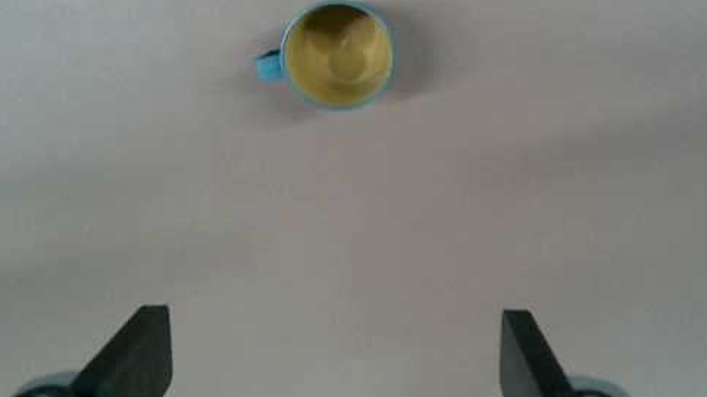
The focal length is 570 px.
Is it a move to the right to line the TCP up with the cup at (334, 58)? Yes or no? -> No.
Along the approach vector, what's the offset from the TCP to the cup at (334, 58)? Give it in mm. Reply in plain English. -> The along-axis distance from the fingertips to the cup at (334, 58) works out to 355 mm.
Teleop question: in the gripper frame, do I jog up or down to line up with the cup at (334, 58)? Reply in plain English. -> To aim directly at the cup at (334, 58), the end effector must shift, in its own frame, up.
